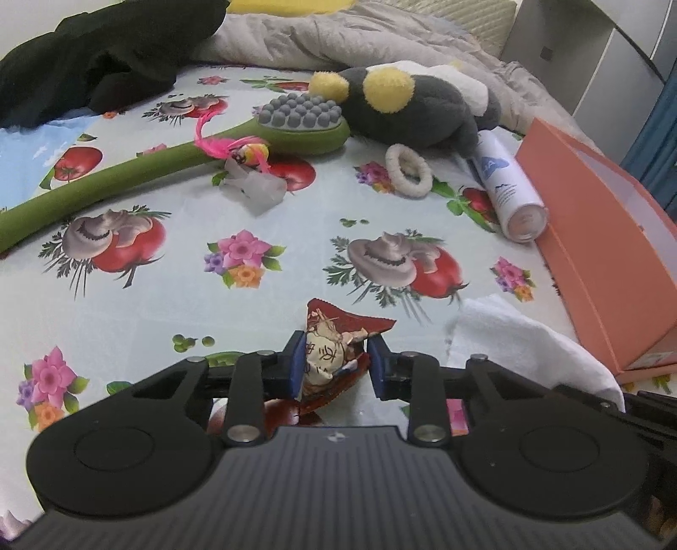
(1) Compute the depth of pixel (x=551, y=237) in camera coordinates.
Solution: 316 mm.
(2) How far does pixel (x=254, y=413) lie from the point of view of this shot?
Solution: 67 mm.
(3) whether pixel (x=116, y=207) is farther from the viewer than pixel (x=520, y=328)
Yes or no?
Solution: Yes.
